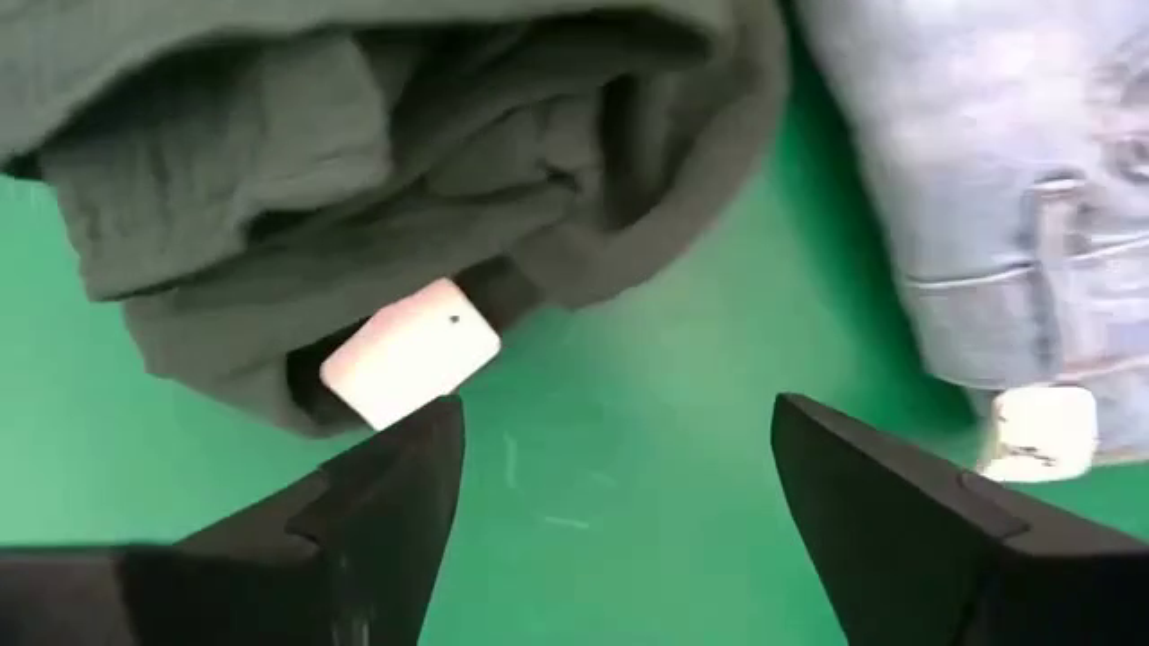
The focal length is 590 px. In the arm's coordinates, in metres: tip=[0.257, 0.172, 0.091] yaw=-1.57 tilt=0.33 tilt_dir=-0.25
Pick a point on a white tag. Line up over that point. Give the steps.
White tag: at (1043, 424)
Spot straight below the gripper: (584, 365)
Gap right in the image ≈ 0.153 m
Gap up in the image ≈ -0.018 m
Image right, in the arm's axes = (cos(yaw), sin(yaw)) = (cos(-1.57), sin(-1.57)) = (0.001, -1.000)
Image up, in the arm's axes = (-sin(yaw), cos(yaw)) = (1.000, 0.001)
Move = gap right × image right + gap up × image up = 0.153 × (0.001, -1.000) + (-0.018) × (1.000, 0.001) = (-0.018, -0.153) m
New position = tip + move = (0.257, 0.172) + (-0.018, -0.153) = (0.239, 0.019) m
Distance to move = √((-0.018)² + (-0.153)²) = 0.154 m
Lined up already (within 0.02 m)? 0.154 ≥ 0.02, so no
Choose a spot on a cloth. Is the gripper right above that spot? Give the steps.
Cloth: at (991, 90)
Spot straight below the gripper: (584, 365)
Gap right in the image ≈ 0.125 m
Gap up in the image ≈ 0.089 m
Image right, in the arm's axes = (cos(yaw), sin(yaw)) = (cos(-1.57), sin(-1.57)) = (0.001, -1.000)
Image up, in the arm's axes = (-sin(yaw), cos(yaw)) = (1.000, 0.001)
Move = gap right × image right + gap up × image up = 0.125 × (0.001, -1.000) + 0.089 × (1.000, 0.001) = (0.089, -0.125) m
New position = tip + move = (0.257, 0.172) + (0.089, -0.125) = (0.346, 0.047) m
Distance to move = √(0.089² + (-0.125)²) = 0.153 m
Lined up (within 0.02 m)? 0.153 ≥ 0.02, so no
